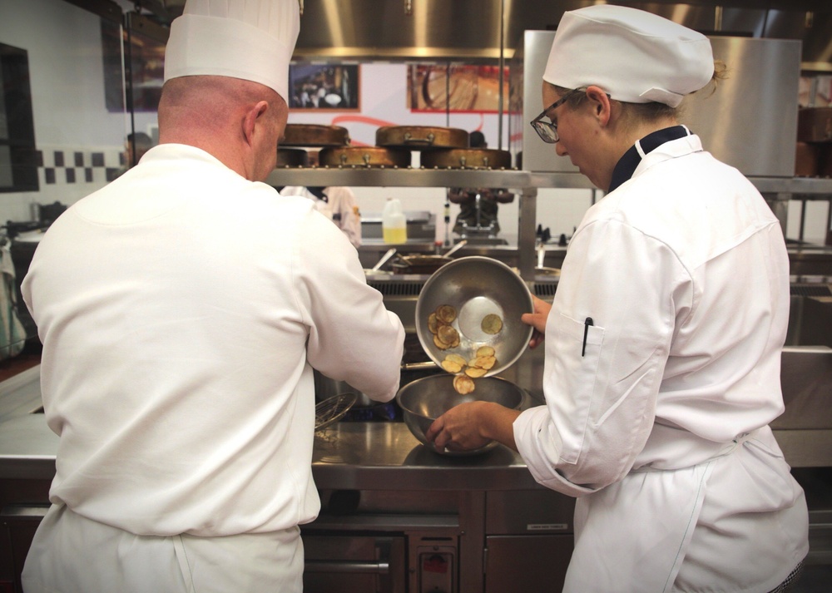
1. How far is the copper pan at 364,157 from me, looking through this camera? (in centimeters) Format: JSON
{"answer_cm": 238}
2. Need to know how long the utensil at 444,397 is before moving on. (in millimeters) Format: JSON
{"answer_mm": 298}
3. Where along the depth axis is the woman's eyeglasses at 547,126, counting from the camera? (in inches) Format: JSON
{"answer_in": 69}
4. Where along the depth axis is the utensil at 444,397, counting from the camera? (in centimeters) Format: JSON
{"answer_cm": 219}
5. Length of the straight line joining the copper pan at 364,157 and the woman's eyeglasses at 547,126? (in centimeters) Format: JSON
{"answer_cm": 74}
